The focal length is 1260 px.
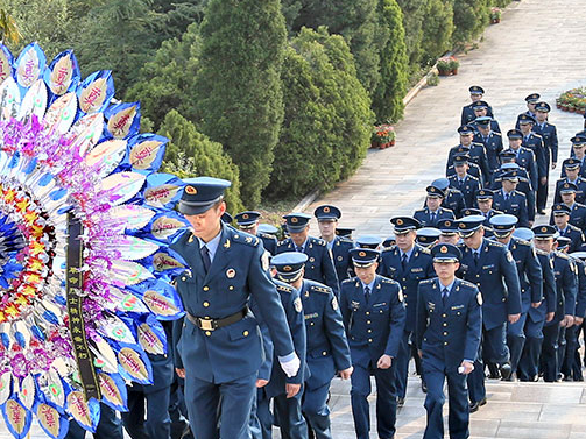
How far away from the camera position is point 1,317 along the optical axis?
5.56m

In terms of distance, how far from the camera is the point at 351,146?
22.5 m

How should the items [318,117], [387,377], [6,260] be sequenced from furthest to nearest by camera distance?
[318,117] > [387,377] > [6,260]

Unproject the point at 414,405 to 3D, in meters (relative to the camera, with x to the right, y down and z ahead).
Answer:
(1.12, 1.72, 11.64)

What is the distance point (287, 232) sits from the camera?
11.5m

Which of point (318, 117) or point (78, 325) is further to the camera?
point (318, 117)

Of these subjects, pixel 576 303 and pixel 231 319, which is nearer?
pixel 231 319

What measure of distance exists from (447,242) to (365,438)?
260 centimetres

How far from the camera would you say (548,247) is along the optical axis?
12.9 m

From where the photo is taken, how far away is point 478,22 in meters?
32.5

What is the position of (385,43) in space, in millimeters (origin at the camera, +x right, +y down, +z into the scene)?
(1794, -3435, 24984)

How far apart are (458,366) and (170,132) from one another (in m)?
9.33

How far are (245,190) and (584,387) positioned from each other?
9.61 m

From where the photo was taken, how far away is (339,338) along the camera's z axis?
906cm

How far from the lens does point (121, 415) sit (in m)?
8.34

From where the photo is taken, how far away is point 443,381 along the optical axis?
990 centimetres

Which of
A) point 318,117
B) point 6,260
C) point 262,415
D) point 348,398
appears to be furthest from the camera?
point 318,117

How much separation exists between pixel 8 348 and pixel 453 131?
22.0 m

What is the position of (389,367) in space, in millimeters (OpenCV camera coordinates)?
(756, 1157, 9890)

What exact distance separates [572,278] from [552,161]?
8.39 m

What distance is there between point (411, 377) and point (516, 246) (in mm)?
1683

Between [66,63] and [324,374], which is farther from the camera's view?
[324,374]

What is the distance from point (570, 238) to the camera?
49.4 ft
